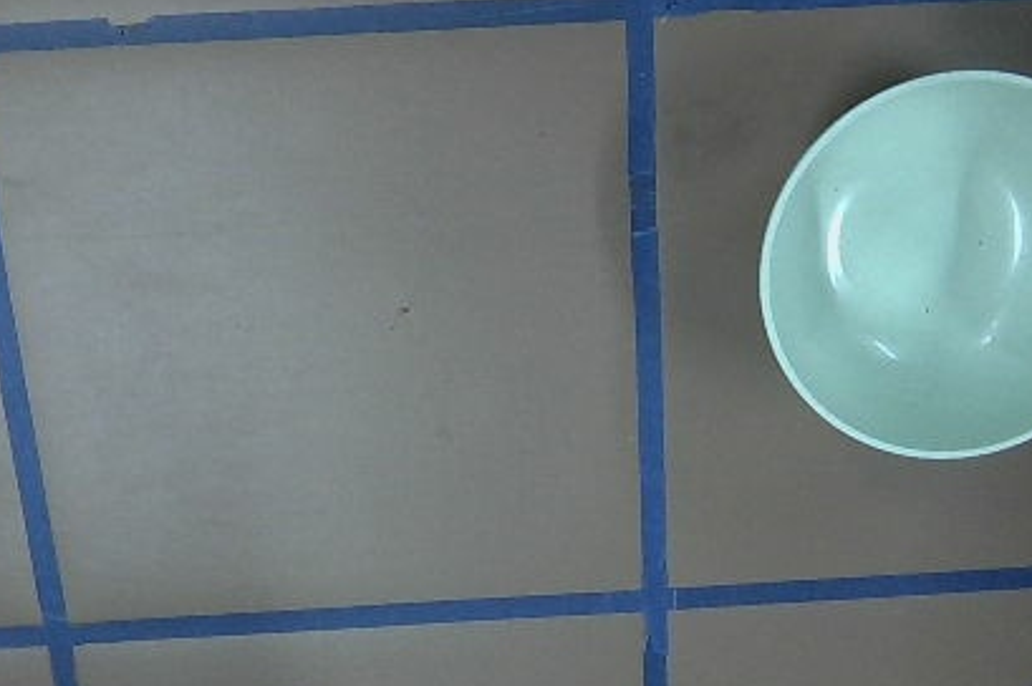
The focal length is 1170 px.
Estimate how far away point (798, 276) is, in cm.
43.0
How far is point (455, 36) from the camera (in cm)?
42.5
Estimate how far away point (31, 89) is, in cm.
42.5
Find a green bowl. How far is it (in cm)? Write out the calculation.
Pixel: (960, 255)
Endpoints: (957, 71), (957, 457)
Size in pixels = 457 − 71 = 386 px
Real size ≈ 13.3 cm
Distance from the camera = focal length × real size / size in pixels = 1170 × 13.3 / 386 = 40.3 cm
